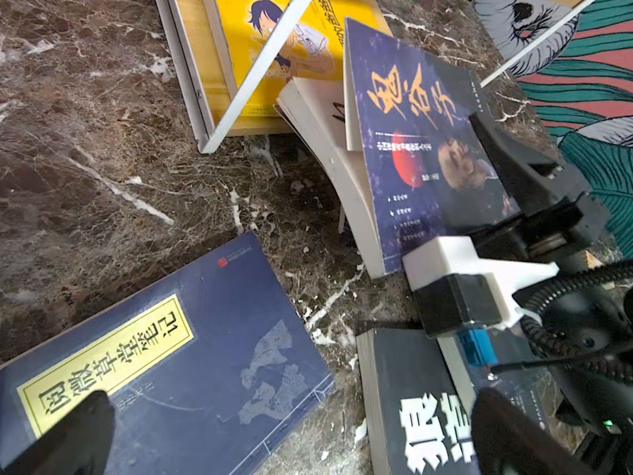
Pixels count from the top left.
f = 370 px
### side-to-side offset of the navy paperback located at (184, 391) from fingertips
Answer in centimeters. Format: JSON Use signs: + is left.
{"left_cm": 6.5}

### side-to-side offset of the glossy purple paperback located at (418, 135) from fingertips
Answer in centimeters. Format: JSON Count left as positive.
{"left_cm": -9.8}

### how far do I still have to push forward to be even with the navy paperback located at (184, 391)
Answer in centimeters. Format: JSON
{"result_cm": 9.7}

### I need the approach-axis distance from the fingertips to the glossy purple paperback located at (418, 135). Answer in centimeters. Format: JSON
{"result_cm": 20.0}

